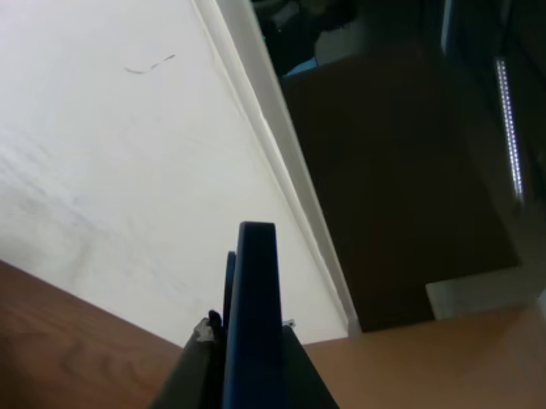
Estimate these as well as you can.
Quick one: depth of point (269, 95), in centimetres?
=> 35.3 cm
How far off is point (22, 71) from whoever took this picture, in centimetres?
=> 27.6 cm
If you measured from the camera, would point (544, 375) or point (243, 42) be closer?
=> point (243, 42)
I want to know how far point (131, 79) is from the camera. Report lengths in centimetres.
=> 29.4 cm
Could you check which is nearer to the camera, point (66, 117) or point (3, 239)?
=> point (66, 117)
